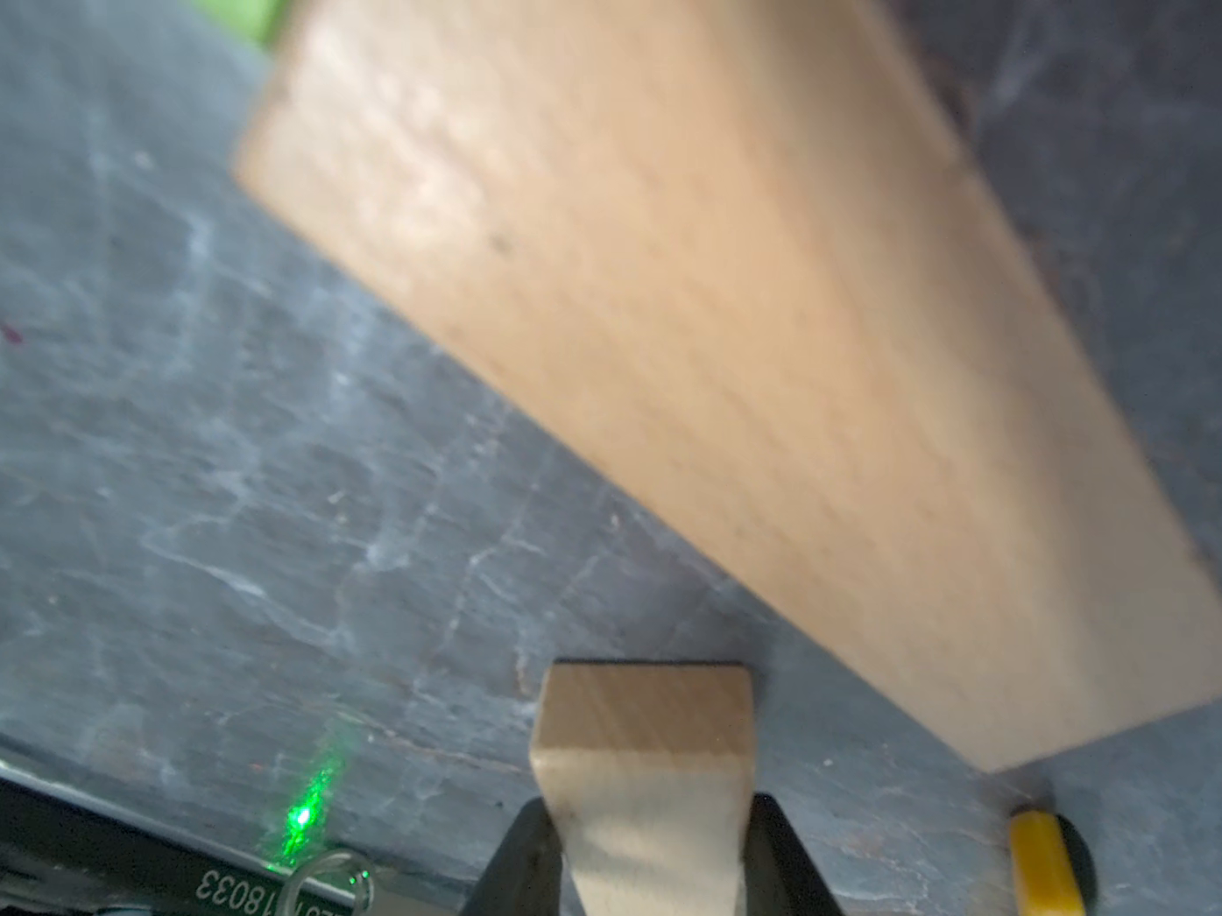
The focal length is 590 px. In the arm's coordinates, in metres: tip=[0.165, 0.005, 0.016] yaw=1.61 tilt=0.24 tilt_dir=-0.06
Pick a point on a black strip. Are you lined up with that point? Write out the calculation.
Black strip: at (228, 884)
Where the gripper would land: (656, 844)
Offset right in the picture ≈ -0.098 m
Offset up in the picture ≈ -0.048 m
Picture right, in the arm's axes = (cos(yaw), sin(yaw)) = (cos(1.61), sin(1.61)) = (-0.039, 0.999)
Picture up, in the arm's axes = (-sin(yaw), cos(yaw)) = (-0.999, -0.039)
Move = offset right × picture right + offset up × picture up = -0.098 × (-0.039, 0.999) + (-0.048) × (-0.999, -0.039) = (0.052, -0.096) m
New position = tip + move = (0.165, 0.005) + (0.052, -0.096) = (0.217, -0.091) m
Distance to move = √(0.052² + (-0.096)²) = 0.109 m
Lined up (within 0.02 m)? 0.109 ≥ 0.02, so no
